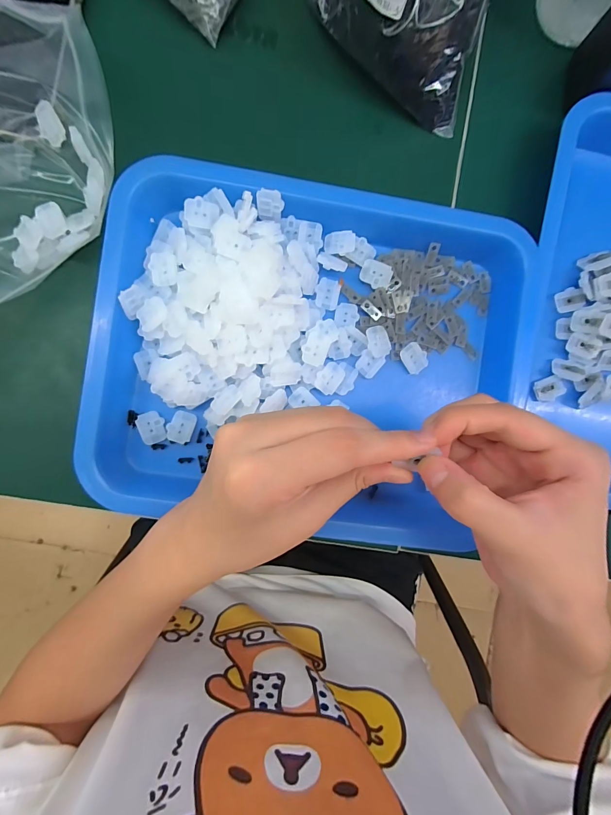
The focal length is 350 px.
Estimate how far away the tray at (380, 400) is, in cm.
23.3
